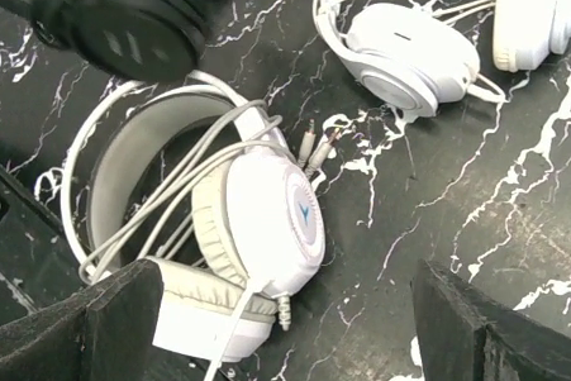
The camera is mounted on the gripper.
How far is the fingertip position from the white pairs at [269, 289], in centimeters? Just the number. 19.7
